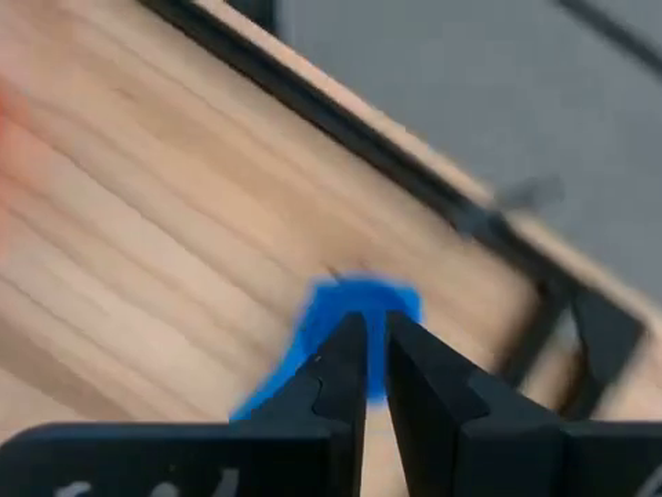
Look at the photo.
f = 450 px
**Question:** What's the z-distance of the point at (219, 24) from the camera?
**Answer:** About 345 mm.

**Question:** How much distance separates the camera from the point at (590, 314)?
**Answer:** Maybe 329 mm.

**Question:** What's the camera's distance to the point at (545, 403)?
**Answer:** Roughly 337 mm.

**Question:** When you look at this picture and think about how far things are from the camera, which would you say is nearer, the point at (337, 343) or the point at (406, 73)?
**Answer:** The nearer one is the point at (337, 343).

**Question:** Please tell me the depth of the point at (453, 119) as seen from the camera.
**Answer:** 1285 mm or so.

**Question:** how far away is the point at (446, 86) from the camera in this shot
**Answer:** The point at (446, 86) sits about 1295 mm away.

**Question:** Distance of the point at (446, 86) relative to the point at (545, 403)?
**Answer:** I'd say 1140 mm.

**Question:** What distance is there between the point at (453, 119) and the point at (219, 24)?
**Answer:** The distance is about 1057 mm.

